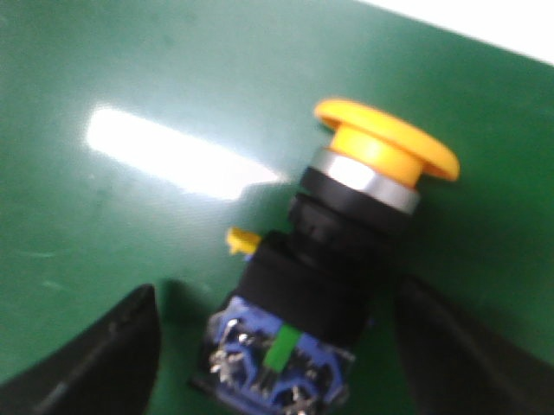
**Question:** Would you say pixel (444, 92) or the button @ (347, 250) is farther from the camera?
**Answer:** pixel (444, 92)

**Question:** How far does the camera sit from pixel (148, 340)? A rough figure will do.
**Answer:** 105 mm

**Question:** Pixel (477, 382) is how far from the camera? A rough figure will do.
**Answer:** 77 mm

**Question:** How far is pixel (444, 92) located from the button @ (347, 250)? A rough figure will do.
**Answer:** 59 mm

**Question:** How far back from the lens is pixel (204, 121)? A rough figure will do.
**Answer:** 124 mm

